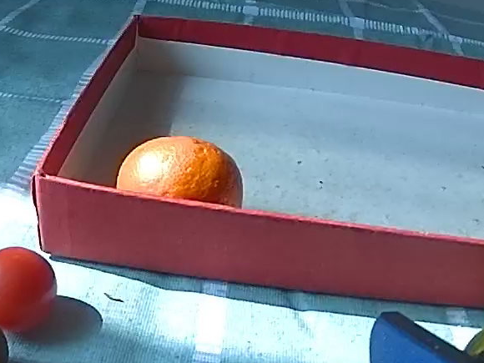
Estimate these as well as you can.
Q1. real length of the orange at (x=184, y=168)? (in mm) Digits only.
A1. 40

